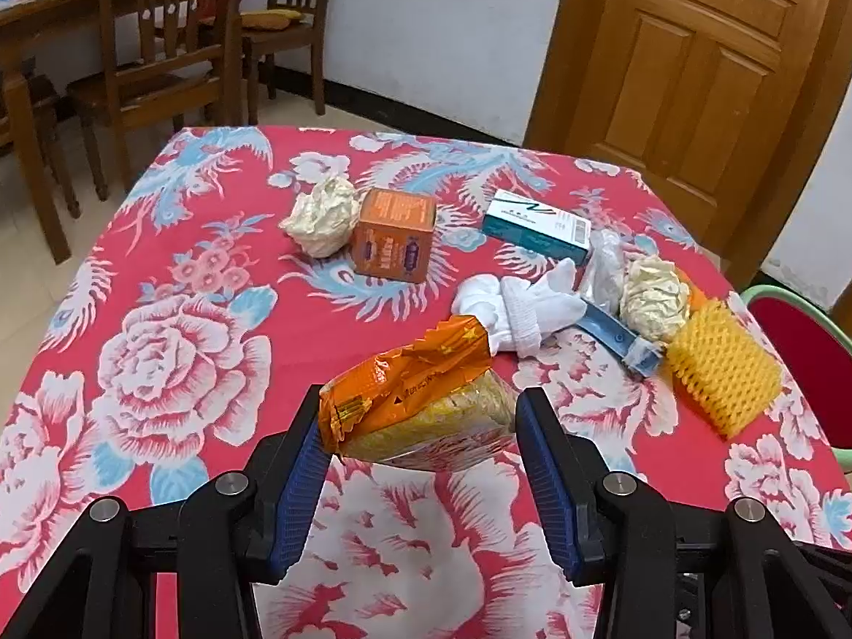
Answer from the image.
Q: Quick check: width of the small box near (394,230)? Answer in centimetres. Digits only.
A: 5.0
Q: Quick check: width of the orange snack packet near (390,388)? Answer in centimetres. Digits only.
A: 1.6
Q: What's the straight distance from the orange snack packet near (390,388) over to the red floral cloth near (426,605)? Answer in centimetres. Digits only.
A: 12.7
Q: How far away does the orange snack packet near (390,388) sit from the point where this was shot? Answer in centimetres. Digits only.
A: 10.1
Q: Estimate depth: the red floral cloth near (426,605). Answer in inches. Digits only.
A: 6.1
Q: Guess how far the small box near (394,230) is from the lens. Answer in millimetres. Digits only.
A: 283
